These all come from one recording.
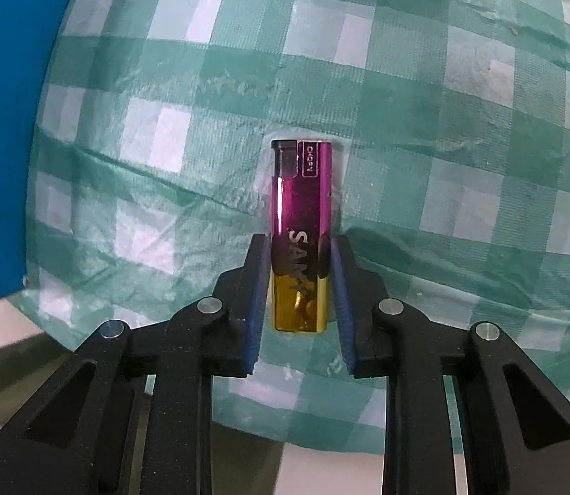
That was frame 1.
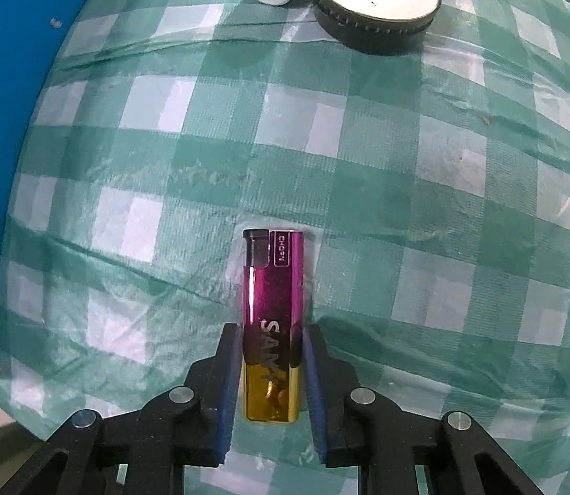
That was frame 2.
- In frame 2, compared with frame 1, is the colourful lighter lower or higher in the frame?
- Lower.
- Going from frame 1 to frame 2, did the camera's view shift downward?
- No.
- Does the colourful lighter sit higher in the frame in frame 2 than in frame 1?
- No.
